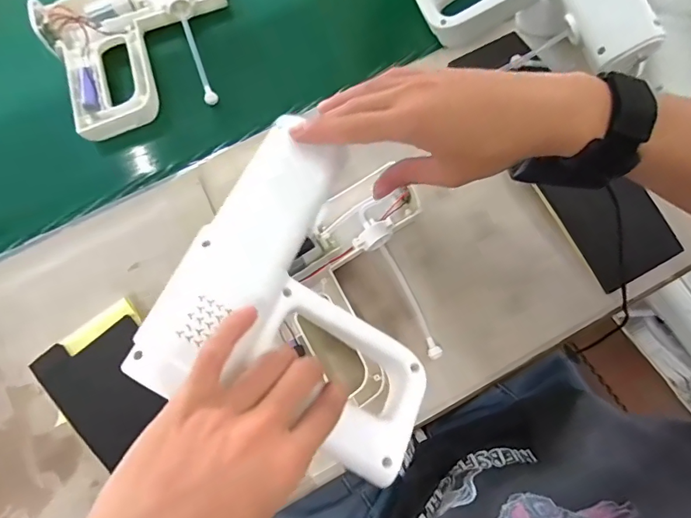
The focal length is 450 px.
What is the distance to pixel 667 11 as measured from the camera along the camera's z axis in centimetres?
45.8

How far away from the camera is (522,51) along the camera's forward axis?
0.51 m

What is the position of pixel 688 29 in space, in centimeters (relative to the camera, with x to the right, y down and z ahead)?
(35.2, -23.5, 44.5)

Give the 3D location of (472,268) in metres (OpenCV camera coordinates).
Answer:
(0.131, 0.009, 0.454)

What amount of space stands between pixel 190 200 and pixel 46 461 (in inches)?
10.78

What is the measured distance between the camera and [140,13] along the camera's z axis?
52.9 cm

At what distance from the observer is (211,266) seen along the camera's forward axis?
0.914 ft

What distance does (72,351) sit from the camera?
16.16 inches

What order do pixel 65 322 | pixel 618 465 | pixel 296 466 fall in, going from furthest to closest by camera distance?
pixel 65 322 > pixel 618 465 > pixel 296 466

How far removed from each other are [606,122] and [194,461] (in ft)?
0.95

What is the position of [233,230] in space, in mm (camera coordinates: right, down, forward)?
(-73, -19, 293)

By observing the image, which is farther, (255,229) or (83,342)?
(83,342)

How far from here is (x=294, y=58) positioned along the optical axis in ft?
2.49

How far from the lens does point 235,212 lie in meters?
0.30

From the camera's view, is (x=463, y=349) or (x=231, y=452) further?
(x=463, y=349)

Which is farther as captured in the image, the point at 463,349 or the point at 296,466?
the point at 463,349

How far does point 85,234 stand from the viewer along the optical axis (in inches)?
18.48

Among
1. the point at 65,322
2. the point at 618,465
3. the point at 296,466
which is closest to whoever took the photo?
the point at 296,466

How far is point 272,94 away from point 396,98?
511 mm

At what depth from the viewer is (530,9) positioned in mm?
495

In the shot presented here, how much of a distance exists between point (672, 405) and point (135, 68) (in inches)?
36.22

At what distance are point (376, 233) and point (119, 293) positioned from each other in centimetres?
27.0

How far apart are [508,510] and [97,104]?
570 mm
